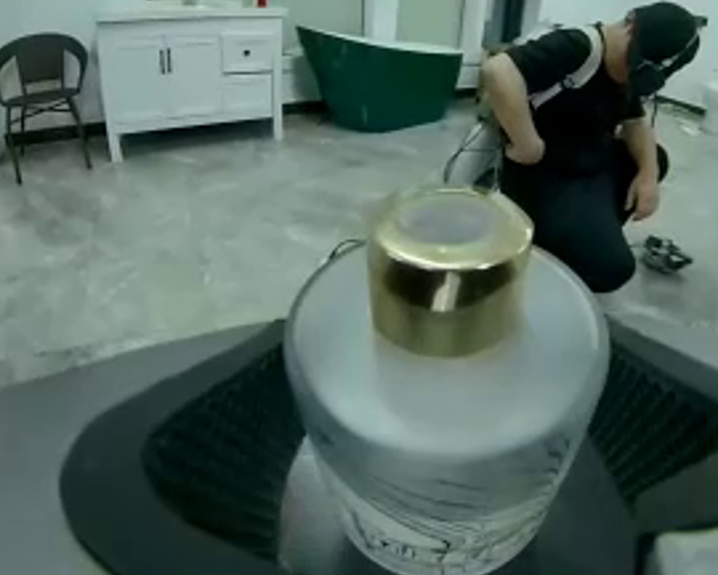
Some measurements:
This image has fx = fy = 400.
Point (269, 99) has a depth from the camera of 2.2 m.
Seen from the camera, point (152, 67) lies at a depth of 1.8 m.
The front-to-back separation from point (99, 110) back to point (317, 115) is 0.5 m.
The estimated depth of point (248, 190) from the camera is 1.9 m.
Point (206, 230) is at a depth of 1.6 m.
